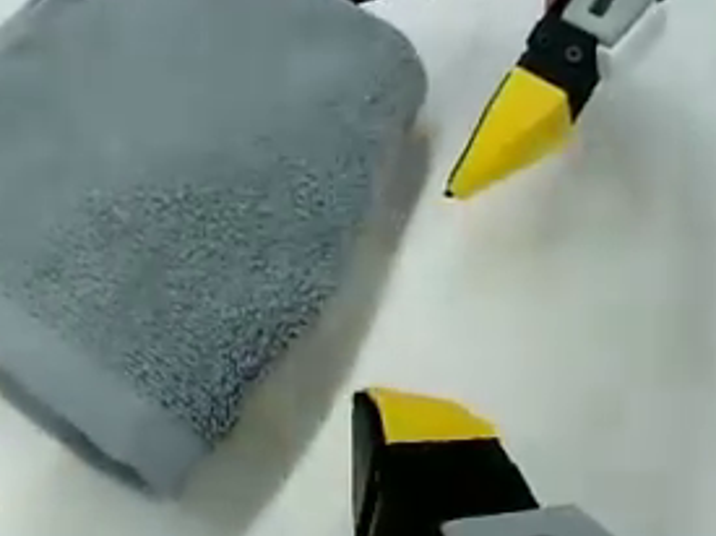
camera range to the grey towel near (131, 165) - 15.0 cm
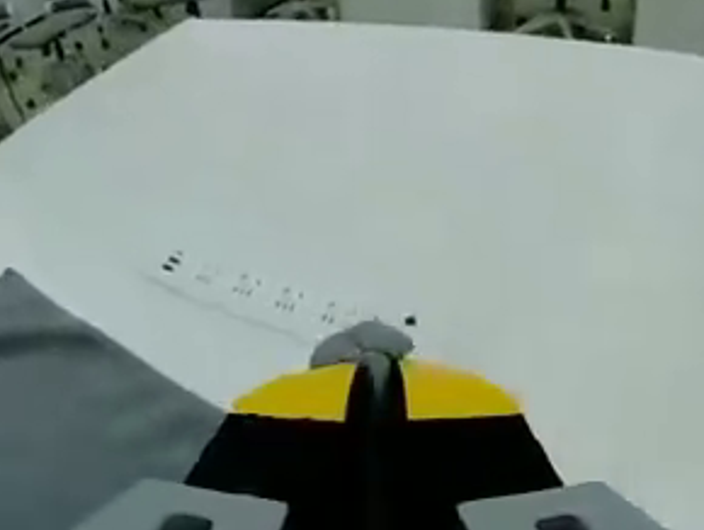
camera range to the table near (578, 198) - 47.3 cm
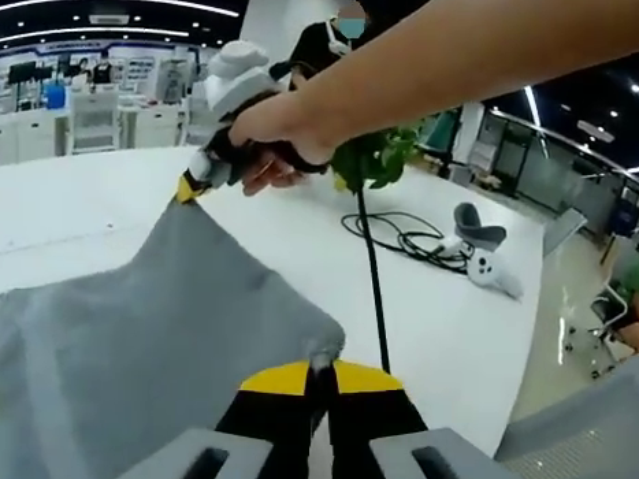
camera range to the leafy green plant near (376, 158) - 63.3 cm
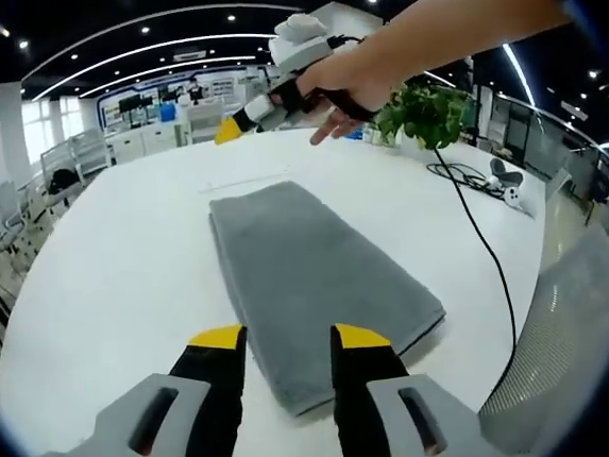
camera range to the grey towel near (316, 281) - 25.0 cm
